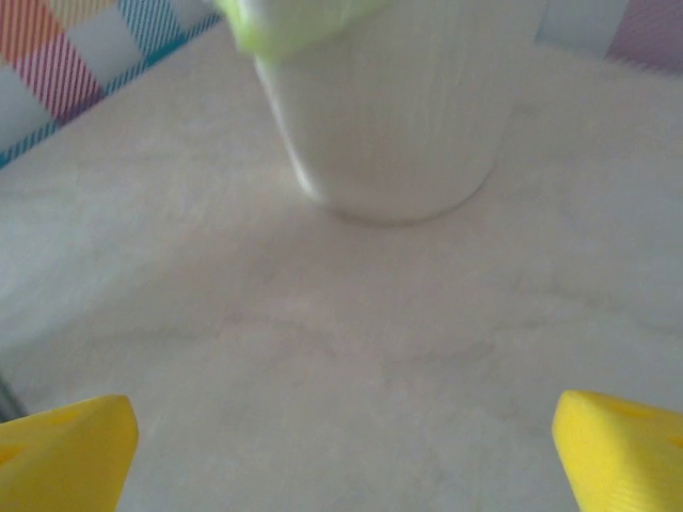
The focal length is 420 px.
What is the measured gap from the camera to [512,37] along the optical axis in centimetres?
27.6

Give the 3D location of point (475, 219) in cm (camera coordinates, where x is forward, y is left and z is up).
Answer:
(41.0, -13.6, 3.8)

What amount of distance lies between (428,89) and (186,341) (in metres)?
0.289

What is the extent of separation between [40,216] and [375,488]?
0.476 m

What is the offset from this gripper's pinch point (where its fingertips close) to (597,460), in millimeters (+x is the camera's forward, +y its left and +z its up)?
(-14, -48, -4)

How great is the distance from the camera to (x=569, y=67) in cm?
52.1

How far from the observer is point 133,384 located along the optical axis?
1.178ft

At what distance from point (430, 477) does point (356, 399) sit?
7.5 cm

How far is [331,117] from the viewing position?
1.043ft

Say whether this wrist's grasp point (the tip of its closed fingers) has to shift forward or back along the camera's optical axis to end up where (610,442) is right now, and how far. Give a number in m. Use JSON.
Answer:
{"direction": "back", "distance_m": 0.018}

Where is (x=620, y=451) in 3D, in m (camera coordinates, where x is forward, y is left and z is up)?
(0.073, -0.050, -0.034)

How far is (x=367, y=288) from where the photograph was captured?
1.256 feet

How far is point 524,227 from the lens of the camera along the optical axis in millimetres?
398

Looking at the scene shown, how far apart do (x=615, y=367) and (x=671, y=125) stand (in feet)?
0.980

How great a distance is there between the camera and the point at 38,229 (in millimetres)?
479

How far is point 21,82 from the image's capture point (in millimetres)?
572

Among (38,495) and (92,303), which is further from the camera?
(92,303)

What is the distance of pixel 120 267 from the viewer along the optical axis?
0.433 metres

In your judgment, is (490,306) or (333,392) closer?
(333,392)

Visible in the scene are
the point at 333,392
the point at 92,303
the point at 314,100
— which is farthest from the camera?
the point at 92,303

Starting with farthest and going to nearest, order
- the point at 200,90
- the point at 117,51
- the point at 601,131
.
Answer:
the point at 117,51
the point at 200,90
the point at 601,131

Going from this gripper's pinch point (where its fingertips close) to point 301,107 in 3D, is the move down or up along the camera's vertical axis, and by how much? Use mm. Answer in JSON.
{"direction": "up", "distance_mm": 152}

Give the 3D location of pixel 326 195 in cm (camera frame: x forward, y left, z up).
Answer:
(42.2, 1.0, 6.2)

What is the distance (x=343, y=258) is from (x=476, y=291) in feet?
0.412

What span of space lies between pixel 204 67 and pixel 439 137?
453mm

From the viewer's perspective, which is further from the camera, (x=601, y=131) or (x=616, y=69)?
(x=616, y=69)

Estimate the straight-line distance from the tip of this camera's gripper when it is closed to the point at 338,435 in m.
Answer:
0.245
